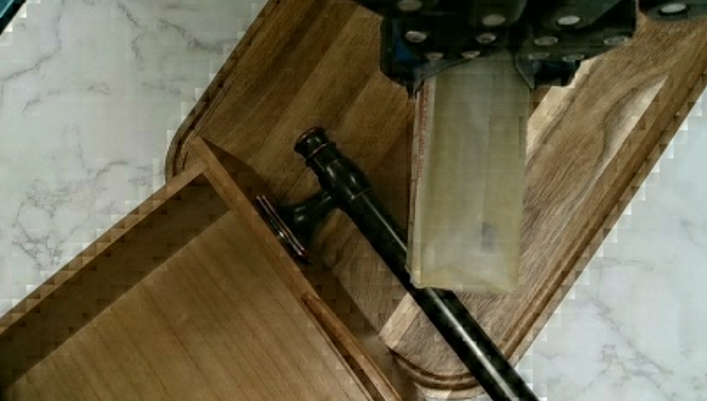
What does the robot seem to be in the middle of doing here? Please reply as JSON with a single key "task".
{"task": "working at a wooden drawer, probably opening or closing it by its handle"}

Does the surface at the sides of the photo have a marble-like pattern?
Yes, it's pale with grey marble-like veins.

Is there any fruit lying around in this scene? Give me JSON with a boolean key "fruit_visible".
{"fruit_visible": false}

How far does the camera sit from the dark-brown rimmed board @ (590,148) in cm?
39.3 centimeters

